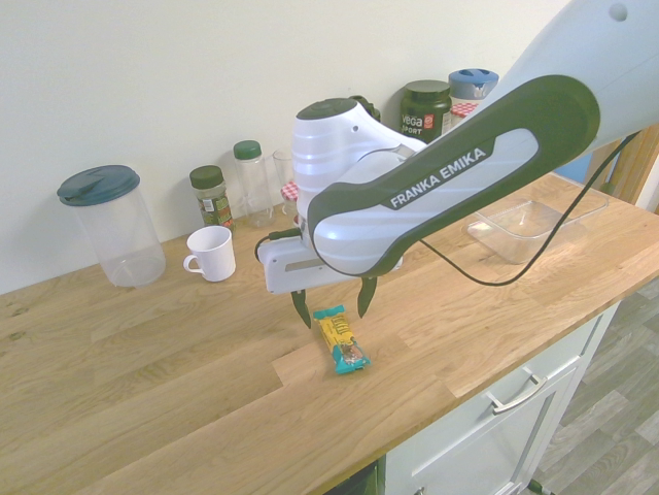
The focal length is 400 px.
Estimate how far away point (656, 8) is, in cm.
22.9
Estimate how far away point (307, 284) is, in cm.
56.8
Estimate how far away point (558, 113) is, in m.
0.250
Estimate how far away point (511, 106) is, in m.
0.261
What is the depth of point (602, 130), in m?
0.258
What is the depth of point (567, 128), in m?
0.252
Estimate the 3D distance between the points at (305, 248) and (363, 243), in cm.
19.1
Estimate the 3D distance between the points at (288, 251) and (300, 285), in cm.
6.3
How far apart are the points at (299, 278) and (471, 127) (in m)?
0.339
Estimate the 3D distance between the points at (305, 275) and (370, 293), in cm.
11.8
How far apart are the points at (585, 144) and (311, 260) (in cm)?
35.4
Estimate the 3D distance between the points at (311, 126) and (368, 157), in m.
0.068
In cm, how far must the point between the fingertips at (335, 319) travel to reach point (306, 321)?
5.3
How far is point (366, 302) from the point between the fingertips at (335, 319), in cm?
6.1
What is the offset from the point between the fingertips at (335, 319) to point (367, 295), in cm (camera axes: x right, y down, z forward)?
4.8, -4.2, -3.3
